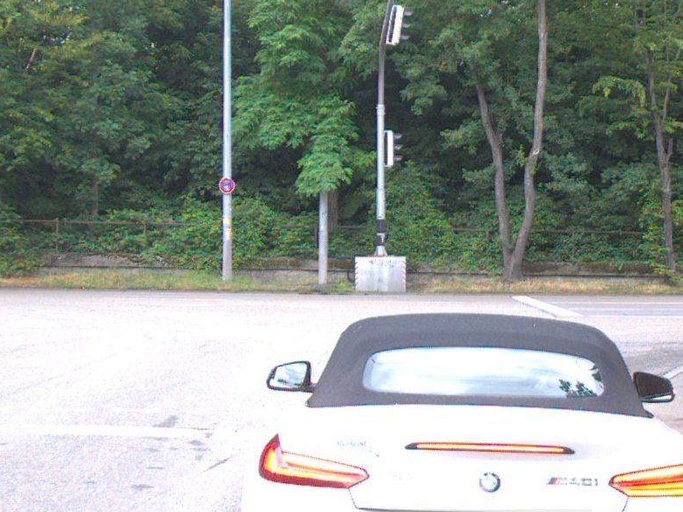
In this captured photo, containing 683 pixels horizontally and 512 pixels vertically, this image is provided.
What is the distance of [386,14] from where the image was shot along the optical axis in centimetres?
3890

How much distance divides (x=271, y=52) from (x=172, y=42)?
8.50 metres

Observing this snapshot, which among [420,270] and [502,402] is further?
[420,270]

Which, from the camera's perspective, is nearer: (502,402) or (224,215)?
(502,402)

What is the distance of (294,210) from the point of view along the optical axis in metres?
43.6

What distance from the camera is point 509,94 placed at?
39.9 meters

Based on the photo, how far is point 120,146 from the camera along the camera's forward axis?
137 ft

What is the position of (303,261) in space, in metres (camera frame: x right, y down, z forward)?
(-1.08, 0.15, 41.13)

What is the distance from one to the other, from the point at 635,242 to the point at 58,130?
61.7ft

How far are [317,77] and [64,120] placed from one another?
7239 millimetres

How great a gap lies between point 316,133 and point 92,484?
104 feet

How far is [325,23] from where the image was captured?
137 feet

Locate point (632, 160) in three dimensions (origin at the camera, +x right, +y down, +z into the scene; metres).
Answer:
(9.15, -2.87, 43.78)

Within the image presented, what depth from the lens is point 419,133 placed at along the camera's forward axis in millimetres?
43927

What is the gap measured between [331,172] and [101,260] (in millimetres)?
7273

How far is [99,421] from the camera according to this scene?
42.4 ft

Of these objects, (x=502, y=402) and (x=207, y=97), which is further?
(x=207, y=97)

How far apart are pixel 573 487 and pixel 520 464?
0.67 feet

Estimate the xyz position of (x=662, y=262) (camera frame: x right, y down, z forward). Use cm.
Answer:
(931, 16, 4032)

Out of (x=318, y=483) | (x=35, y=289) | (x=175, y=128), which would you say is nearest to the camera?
(x=318, y=483)

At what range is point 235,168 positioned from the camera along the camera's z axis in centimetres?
4280

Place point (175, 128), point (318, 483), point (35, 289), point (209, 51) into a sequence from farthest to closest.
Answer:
1. point (209, 51)
2. point (175, 128)
3. point (35, 289)
4. point (318, 483)

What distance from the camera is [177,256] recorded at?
4134 cm
